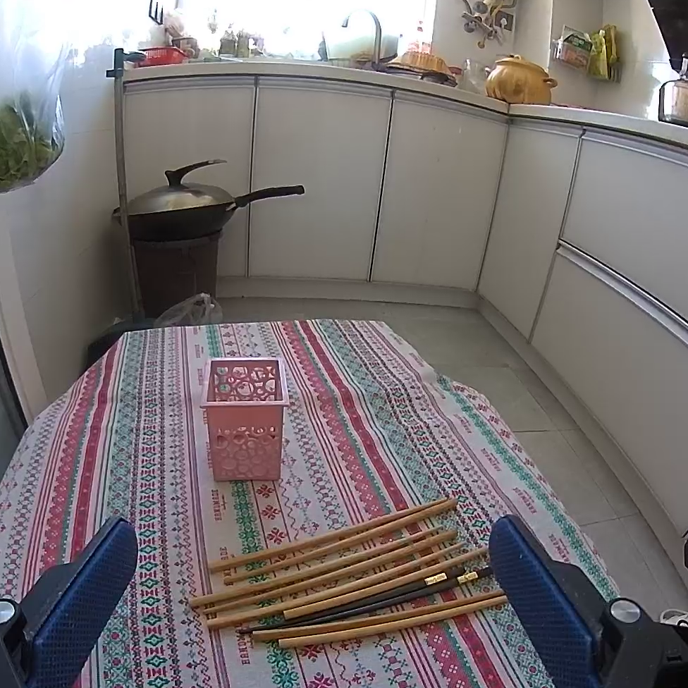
width of the pink lattice holder at (247, 440) in scene (centimetres): 6.7
front-most of the bamboo chopstick at (490, 600), the wok at (173, 211): bamboo chopstick
the pink lattice holder at (247, 440) length (centimetres): 12.0
the pink lattice holder at (247, 440) z-depth (centimetres): 39.7
